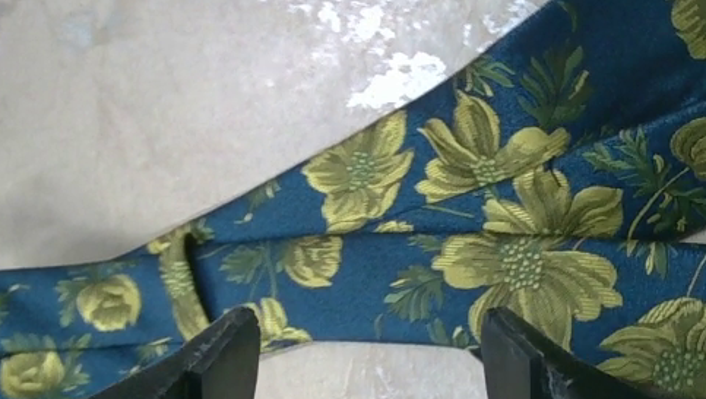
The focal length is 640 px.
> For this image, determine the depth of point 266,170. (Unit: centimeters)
22.5 cm
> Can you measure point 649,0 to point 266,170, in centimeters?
13.3 cm
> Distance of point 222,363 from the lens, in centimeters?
11.3 cm
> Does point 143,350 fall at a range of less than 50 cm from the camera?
yep
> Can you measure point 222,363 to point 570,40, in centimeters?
9.7 cm
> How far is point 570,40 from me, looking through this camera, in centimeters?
13.7 cm
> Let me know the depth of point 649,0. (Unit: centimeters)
13.5 cm
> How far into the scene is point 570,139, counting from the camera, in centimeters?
14.5 cm
